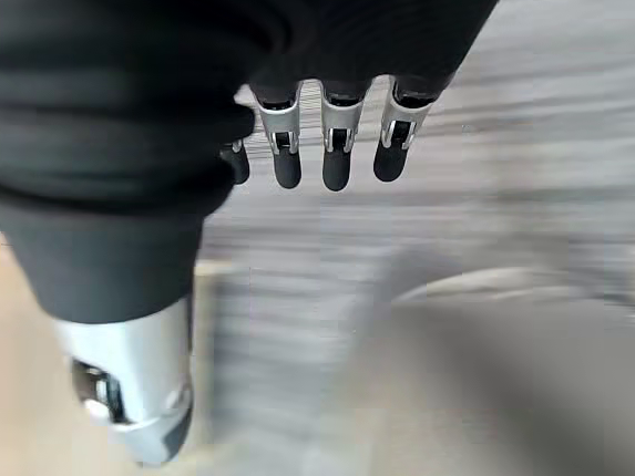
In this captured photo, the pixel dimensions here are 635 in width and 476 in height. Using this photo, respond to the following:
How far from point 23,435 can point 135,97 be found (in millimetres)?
567

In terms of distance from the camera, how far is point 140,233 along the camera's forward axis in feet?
0.20

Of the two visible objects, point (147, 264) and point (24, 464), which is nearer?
point (147, 264)

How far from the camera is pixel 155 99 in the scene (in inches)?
2.06

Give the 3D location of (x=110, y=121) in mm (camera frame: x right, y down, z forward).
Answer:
(-29, -16, 50)

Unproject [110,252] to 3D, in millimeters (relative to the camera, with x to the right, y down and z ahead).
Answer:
(-36, 3, 60)

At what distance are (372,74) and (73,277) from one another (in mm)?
86

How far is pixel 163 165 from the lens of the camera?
0.06 m

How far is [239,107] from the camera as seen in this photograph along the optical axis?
70 mm

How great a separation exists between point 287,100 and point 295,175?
2.44 inches

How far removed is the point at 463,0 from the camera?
0.257 feet

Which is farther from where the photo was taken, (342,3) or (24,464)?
(24,464)

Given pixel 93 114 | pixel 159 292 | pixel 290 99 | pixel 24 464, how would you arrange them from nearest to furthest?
pixel 93 114
pixel 159 292
pixel 290 99
pixel 24 464

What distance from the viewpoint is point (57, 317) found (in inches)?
2.60

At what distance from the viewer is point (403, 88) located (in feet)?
0.39

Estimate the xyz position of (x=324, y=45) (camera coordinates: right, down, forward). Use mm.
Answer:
(1, -43, 82)

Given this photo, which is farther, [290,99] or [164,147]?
[290,99]

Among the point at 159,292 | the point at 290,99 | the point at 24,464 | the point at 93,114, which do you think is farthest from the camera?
the point at 24,464

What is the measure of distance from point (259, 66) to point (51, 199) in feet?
0.15

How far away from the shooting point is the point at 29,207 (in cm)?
5.3

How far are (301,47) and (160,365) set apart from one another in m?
0.09

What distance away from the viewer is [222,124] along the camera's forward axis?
6.5cm

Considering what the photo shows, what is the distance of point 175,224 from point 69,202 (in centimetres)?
1.6
